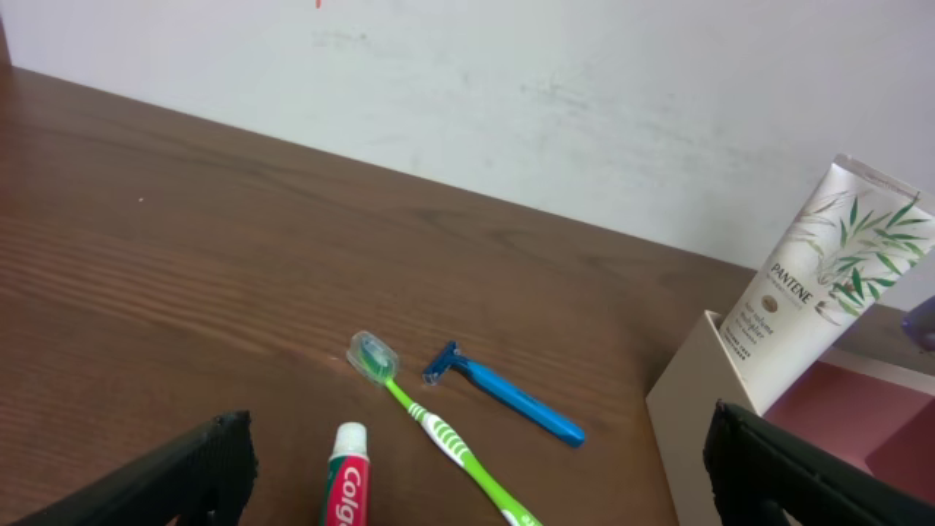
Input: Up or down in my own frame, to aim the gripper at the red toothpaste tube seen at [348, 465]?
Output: Move the gripper down.
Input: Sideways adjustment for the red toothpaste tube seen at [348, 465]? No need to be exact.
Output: 6 centimeters to the left, approximately.
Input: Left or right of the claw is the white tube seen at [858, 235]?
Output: Right!
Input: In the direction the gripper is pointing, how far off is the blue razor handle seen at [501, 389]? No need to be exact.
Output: 18 centimeters in the pointing direction.
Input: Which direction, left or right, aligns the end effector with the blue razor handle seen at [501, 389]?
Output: My answer: right.
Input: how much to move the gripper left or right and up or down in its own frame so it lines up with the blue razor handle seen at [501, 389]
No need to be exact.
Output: Shift 2 centimeters to the right and 15 centimeters down.
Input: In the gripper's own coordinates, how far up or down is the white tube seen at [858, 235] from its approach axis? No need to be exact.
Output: For the arm to point straight at the white tube seen at [858, 235], its up/down shift in the tool frame is 2 centimeters down.
